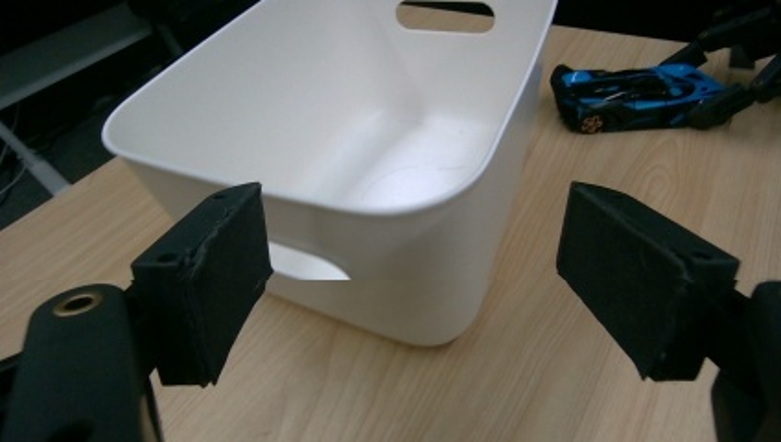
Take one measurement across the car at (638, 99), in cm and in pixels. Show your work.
Physical span ≈ 5.2 cm
Edge pixels: (638, 70), (638, 127)
Span in the image = 127 - 70 = 57 px
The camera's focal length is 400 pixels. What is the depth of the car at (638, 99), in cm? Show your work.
Depth = focal length · physical span / span in the image = 400 · 5.2 / 57 = 36.5 cm
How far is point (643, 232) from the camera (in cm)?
7.5
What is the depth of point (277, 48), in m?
0.308
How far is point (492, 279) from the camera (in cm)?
27.4
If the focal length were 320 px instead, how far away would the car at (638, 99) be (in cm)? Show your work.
Depth = focal length · physical span / span in the image = 320 · 5.2 / 57 = 29.2 cm
